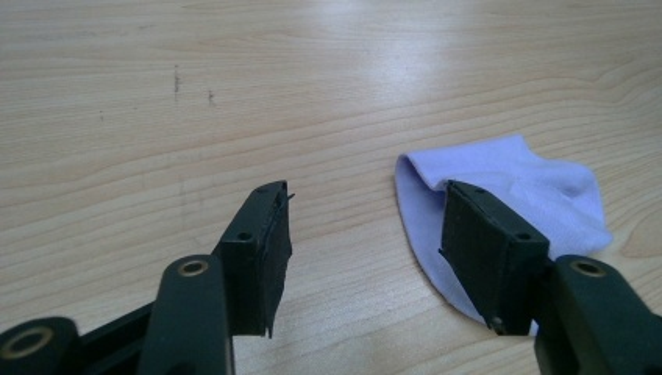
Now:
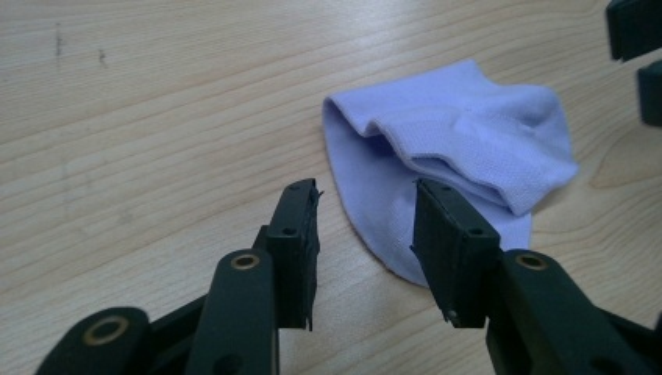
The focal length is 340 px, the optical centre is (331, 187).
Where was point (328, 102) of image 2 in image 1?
[403, 157]
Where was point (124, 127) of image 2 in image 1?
[229, 157]
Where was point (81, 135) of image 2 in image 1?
[195, 160]
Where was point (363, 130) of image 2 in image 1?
[434, 185]
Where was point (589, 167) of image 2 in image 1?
[619, 238]
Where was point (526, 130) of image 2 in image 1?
[567, 200]
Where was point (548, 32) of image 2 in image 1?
[584, 116]
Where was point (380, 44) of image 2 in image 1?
[440, 111]
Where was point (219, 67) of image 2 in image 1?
[306, 116]
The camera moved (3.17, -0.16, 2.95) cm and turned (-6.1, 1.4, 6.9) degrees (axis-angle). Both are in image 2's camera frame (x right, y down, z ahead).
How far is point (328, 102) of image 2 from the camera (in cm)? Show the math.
In image 1: (403, 157)
Lens distortion: small
Without the rotation = (403, 157) rotated by (6.1, -1.4, -6.9) degrees = (389, 112)
Disparity in x = 389 - 328 = 61 px
Pixels from centre = 389 - 331 = 58 px
Depth = (focal length * move right - pixels from centre * move ahead) / disparity = (340 * 3.17 - 58 * 2.95) / 61 = (1077.8 - 171.1) / 61 = 906.7 / 61 = 14.9 cm
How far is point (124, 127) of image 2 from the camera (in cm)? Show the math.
In image 1: (229, 157)
Lens distortion: small
Without the rotation = (229, 157) rotated by (6.1, -1.4, -6.9) degrees = (213, 133)
Disparity in x = 213 - 124 = 89 px
Pixels from centre = 213 - 331 = -118 px
Depth = (focal length * move right - pixels from centre * move ahead) / disparity = (340 * 3.17 - (-118) * 2.95) / 89 = (1077.8 - (-348.1)) / 89 = 1425.9 / 89 = 16.0 cm
